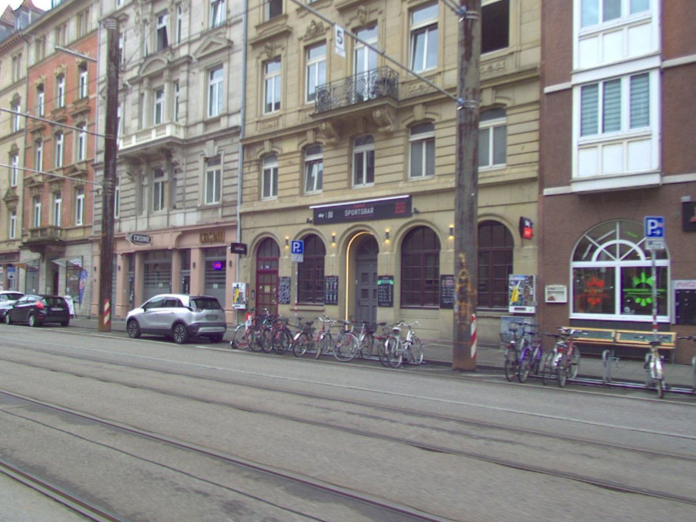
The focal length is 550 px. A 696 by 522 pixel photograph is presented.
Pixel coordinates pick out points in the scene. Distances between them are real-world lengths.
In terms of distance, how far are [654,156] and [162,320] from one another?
1437 cm

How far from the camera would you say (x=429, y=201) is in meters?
17.7

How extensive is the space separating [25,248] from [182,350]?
2438cm

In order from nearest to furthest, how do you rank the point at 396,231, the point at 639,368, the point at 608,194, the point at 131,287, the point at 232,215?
the point at 639,368 → the point at 608,194 → the point at 396,231 → the point at 232,215 → the point at 131,287

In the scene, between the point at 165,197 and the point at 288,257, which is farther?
the point at 165,197

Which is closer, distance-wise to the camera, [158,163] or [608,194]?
[608,194]

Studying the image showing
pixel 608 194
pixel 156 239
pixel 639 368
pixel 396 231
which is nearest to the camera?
pixel 639 368

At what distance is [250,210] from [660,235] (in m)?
13.7

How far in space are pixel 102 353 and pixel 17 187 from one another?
92.9ft

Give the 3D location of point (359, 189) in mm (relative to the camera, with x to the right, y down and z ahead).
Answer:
(360, -2379, 19123)

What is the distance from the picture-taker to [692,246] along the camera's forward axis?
1383 cm

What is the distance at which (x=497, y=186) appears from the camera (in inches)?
649

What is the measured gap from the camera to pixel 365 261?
19.9 meters

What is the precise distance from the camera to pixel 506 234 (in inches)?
753

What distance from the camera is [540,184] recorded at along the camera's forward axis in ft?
52.2

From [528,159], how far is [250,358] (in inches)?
366

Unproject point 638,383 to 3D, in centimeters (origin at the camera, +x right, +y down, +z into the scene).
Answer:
(554, 230, 1133)

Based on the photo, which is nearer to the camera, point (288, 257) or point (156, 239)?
point (288, 257)

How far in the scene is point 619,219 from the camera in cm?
1479

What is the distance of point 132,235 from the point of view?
80.6 feet

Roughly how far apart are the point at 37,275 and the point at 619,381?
34271 mm

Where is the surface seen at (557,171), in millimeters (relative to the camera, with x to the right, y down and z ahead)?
(5531, -2310, 15614)

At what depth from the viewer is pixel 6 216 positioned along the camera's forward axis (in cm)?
3559
